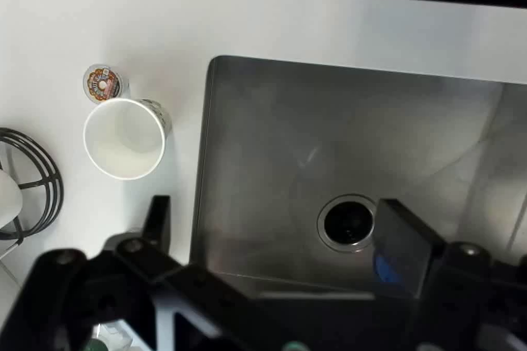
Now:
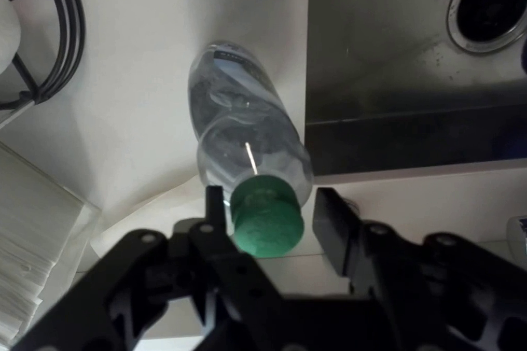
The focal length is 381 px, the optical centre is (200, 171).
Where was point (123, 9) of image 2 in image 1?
[86, 199]
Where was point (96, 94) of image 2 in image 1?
[60, 239]
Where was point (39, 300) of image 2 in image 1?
out of view
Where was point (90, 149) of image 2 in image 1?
hidden
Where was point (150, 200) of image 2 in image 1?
hidden
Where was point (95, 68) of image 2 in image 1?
[63, 225]
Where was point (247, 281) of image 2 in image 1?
on the gripper
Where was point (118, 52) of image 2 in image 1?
[78, 219]
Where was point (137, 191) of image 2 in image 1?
hidden
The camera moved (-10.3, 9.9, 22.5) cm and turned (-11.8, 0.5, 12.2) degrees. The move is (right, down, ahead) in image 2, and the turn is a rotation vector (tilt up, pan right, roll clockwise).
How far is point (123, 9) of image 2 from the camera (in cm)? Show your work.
In image 1: (86, 199)
Lens distortion: small
Corrected for the turn = (86, 199) rotated by (11.8, -0.5, -12.2) degrees = (83, 145)
Parallax in y = 145 - 9 = 136 px
Pixels from centre = 145 - 171 = -26 px
Depth = (focal length · move down - pixels from centre · move ahead) / parallax = (381 · 9.9 - (-26) · 22.5) / 136 = (3771.9 - (-585)) / 136 = 4356.9 / 136 = 32.0 cm
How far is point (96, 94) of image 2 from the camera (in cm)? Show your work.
In image 1: (60, 239)
Lens distortion: small
Corrected for the turn = (60, 239) rotated by (11.8, -0.5, -12.2) degrees = (68, 188)
Parallax in y = 188 - 94 = 94 px
Pixels from centre = 188 - 171 = 17 px
Depth = (focal length · move down - pixels from centre · move ahead) / parallax = (381 · 9.9 - 17 · 22.5) / 94 = (3771.9 - 382.5) / 94 = 3389.4 / 94 = 36.1 cm
